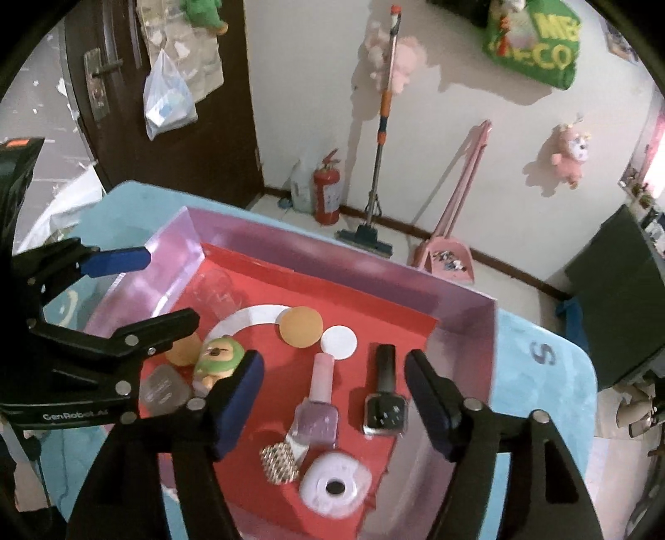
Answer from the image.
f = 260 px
viewer distance to the point at (314, 148): 1106 millimetres
the point at (203, 201) depth from viewpoint: 342 millimetres
the point at (225, 181) rearward offset from the point at (277, 468): 960 millimetres
deeper of the point at (375, 232) and the point at (195, 97): the point at (375, 232)
measured depth of the point at (450, 121): 749 millimetres
direct distance the point at (375, 232)–the point at (314, 148): 509 millimetres
